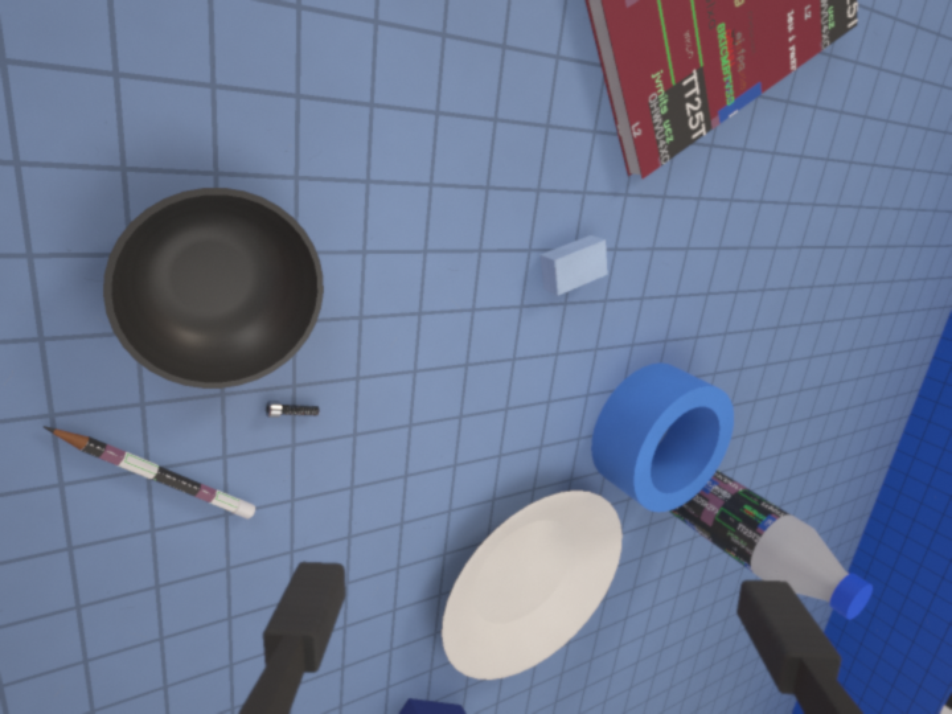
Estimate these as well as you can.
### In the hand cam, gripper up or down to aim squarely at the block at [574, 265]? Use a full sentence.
Judging by the wrist camera, the tool tip reaches alignment with the block at [574, 265] by moving up.

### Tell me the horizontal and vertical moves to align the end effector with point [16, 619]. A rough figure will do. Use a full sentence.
Centering the claw on point [16, 619] means moving it 10 inches to the left and 6 inches down.

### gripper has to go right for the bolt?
No.

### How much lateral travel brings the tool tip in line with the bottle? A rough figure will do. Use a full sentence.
Relative to the jaws, the side-to-side position of the bottle is 8 inches to the right.

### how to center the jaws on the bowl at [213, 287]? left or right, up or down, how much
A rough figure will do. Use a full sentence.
The gripper is lined up with the bowl at [213, 287] once it moves 6 inches to the left and 1 inch up.

